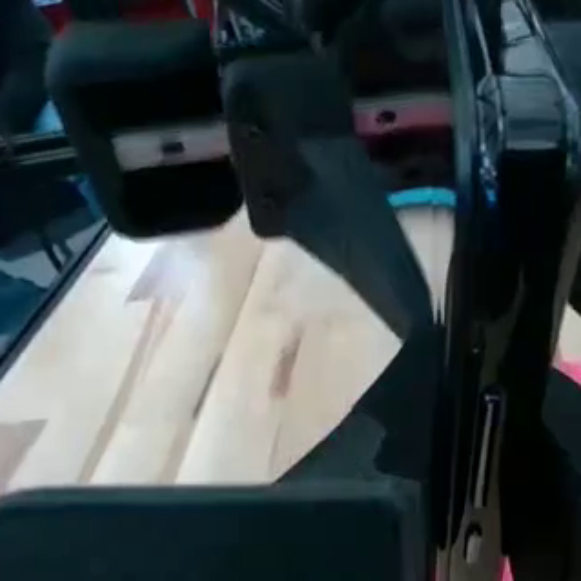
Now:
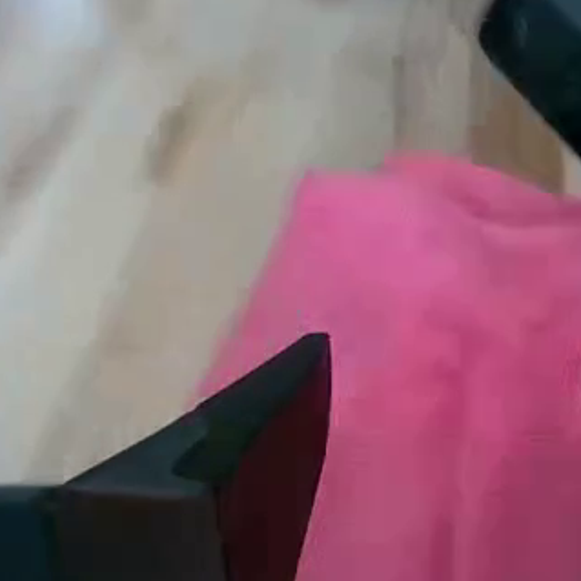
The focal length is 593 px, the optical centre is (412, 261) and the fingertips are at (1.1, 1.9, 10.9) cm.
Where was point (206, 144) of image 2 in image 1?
[310, 368]
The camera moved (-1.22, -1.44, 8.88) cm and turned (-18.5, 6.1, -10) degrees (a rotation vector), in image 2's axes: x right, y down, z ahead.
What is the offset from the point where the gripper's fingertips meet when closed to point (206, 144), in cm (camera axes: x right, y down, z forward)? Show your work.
Same point in image 1: (310, 368)
Lens distortion: small
With the camera's turn undone = (310, 368) rotated by (18.5, -6.1, 10) degrees = (243, 150)
Disparity in x = 243 − 206 = 37 px
Pixels from centre = 243 − 412 = -169 px
Depth = (focal length × move right − pixels from centre × move ahead) / disparity = (593 × (-1.22) − (-169) × 8.88) / 37 = (-723.46 − (-1500.72)) / 37 = 777.26 / 37 = 21.0 cm
Right of the camera = (x − centre x) × depth / focal length = (206 − 412) × 21.0 / 593 = -7.3 cm
Down from the camera = (y − centre y) × depth / focal length = (144 − 261) × 21.0 / 593 = -4.1 cm
From the fingertips = (right, down, depth) − fingertips = (-7.3, -4.1, 21.0) − (1.1, 1.9, 10.9) = (-8.4, -6.0, 10.1) cm
Would closing now pinch that exact spot? no
